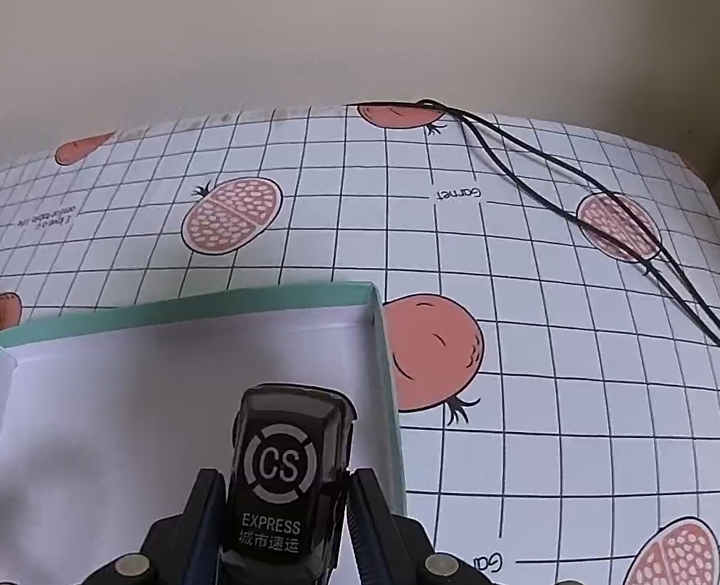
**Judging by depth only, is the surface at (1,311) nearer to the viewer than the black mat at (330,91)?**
No black mat in view, so I can't say.

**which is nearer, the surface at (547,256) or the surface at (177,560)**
Pretty sure it's the surface at (177,560).

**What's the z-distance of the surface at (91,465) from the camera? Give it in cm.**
Somewhere near 17 centimetres.

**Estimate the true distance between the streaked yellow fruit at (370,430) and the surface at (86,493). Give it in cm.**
This photo doesn't show any streaked yellow fruit.

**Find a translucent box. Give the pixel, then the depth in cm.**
I'd need a view that shows the translucent box, and this one doesn't.

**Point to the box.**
(186,306)

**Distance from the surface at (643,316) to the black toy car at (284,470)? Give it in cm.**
They're about 23 centimetres apart.

